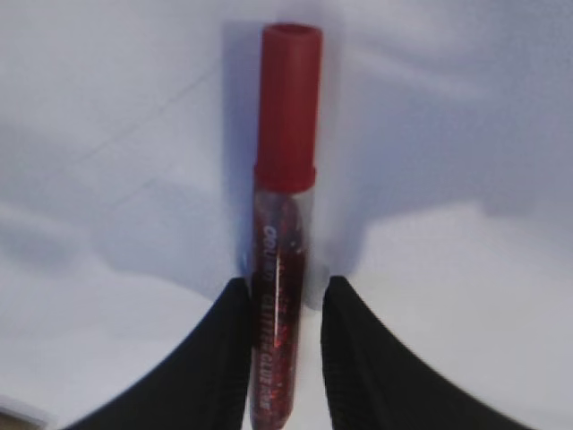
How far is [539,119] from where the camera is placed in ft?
0.320

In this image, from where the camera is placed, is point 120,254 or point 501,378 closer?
point 120,254

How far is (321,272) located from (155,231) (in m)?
0.047

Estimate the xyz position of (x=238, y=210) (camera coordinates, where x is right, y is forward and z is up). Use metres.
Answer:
(-0.013, 0.113, -0.003)

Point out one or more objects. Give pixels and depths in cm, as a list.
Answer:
- white table (466, 296): 12.7 cm
- red glitter glue tube (282, 225): 10.2 cm

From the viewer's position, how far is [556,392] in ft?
0.484

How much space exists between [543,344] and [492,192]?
61 mm

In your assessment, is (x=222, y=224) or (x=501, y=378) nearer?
(x=222, y=224)

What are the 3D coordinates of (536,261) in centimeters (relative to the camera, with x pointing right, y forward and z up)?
(6.6, 11.8, -1.7)

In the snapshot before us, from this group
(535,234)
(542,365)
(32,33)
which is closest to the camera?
(32,33)

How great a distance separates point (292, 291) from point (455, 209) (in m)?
0.046

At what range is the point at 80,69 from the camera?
9.6 centimetres

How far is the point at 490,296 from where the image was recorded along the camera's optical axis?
12.6 centimetres

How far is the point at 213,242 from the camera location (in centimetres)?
11.9

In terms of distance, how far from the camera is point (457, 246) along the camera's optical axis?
0.117 metres

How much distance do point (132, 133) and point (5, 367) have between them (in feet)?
0.352

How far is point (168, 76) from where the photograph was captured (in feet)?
0.314

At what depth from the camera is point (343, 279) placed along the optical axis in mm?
115
